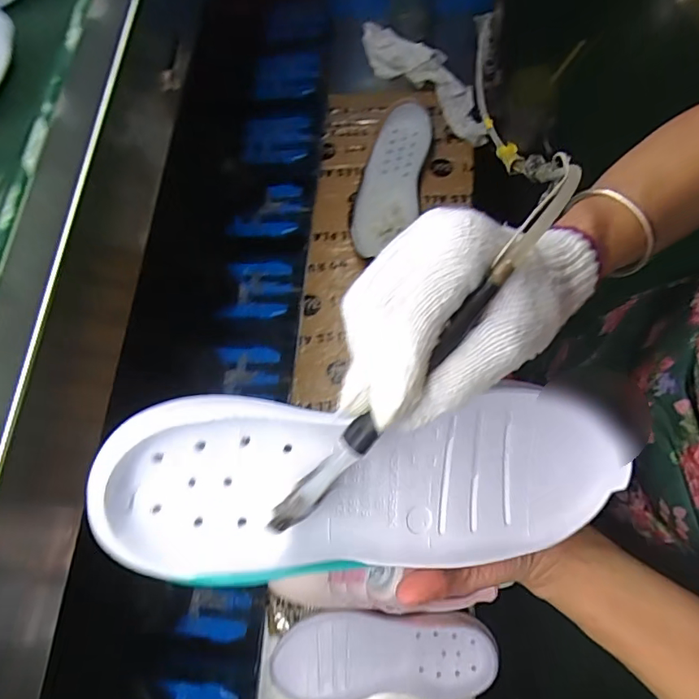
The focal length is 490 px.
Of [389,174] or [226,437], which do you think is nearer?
[226,437]

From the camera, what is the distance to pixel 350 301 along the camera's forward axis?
9.73 inches

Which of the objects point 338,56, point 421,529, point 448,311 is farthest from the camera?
point 338,56

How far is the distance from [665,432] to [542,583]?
13.2 cm

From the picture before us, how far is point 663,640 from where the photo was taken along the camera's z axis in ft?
0.933

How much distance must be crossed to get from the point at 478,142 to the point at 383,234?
0.672 feet

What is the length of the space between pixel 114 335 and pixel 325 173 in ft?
1.274

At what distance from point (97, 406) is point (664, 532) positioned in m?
0.659

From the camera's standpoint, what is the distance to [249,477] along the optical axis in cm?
26.1

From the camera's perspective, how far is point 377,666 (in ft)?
1.705

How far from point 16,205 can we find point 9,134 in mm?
83

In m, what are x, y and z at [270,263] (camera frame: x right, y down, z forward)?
(-0.121, -0.131, 0.747)

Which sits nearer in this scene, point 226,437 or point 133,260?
point 226,437

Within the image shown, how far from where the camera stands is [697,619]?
29.0 cm

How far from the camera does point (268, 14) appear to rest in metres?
0.802

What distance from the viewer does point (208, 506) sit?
255mm

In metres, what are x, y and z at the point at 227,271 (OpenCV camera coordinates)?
(-0.185, -0.118, 0.745)

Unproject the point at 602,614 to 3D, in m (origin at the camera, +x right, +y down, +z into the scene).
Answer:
(0.153, 0.159, 0.297)

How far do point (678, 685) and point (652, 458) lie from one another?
132mm

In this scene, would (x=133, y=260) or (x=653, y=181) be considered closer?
(x=653, y=181)

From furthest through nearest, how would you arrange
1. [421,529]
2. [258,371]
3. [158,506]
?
1. [258,371]
2. [421,529]
3. [158,506]

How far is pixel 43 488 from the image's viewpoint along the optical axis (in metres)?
0.606

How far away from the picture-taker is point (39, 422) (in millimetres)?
627
